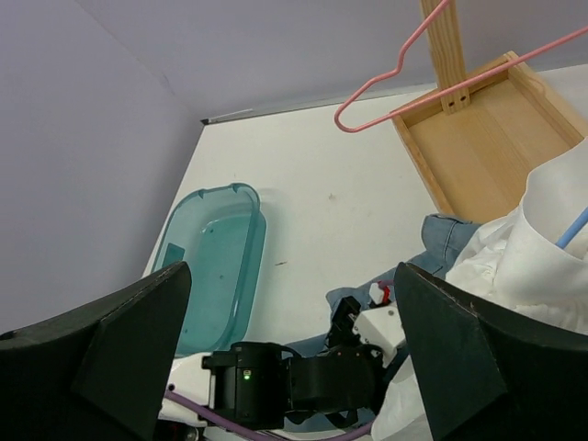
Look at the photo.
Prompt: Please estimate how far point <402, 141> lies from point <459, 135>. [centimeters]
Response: About 10.3 cm, straight-line.

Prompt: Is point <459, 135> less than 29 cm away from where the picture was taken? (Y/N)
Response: N

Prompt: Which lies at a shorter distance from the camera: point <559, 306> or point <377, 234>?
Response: That's point <559, 306>.

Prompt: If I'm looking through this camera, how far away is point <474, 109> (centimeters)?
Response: Point <474, 109> sits about 67.4 cm away.

